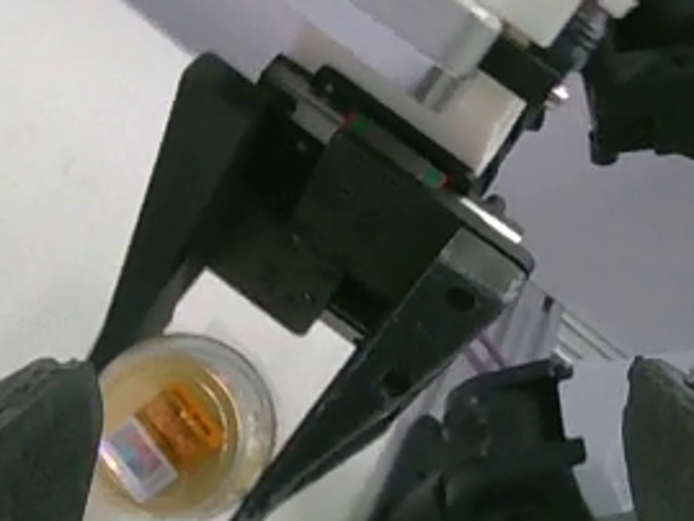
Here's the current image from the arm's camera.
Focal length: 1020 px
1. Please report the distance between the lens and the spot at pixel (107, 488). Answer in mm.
233
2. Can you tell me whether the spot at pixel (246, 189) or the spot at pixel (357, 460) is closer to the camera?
spot at pixel (246, 189)
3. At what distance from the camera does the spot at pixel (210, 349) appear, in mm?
263
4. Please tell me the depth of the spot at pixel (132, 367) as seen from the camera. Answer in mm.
238
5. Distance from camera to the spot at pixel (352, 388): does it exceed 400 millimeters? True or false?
False.
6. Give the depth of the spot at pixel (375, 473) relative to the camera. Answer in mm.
602
